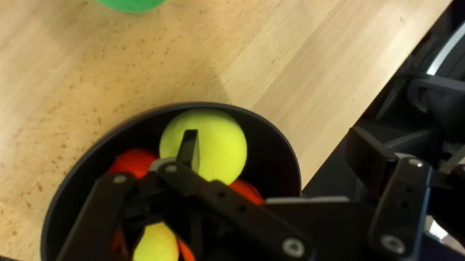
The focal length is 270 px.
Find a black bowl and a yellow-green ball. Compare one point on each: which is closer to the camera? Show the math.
Black bowl: pixel (270, 172), depth ≈ 22.8 cm
Yellow-green ball: pixel (222, 142), depth ≈ 16.9 cm
Comparison: 16.9 < 22.8
Answer: yellow-green ball
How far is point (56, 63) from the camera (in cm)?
17.0
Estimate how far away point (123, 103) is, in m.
0.195
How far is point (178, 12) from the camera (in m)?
0.191
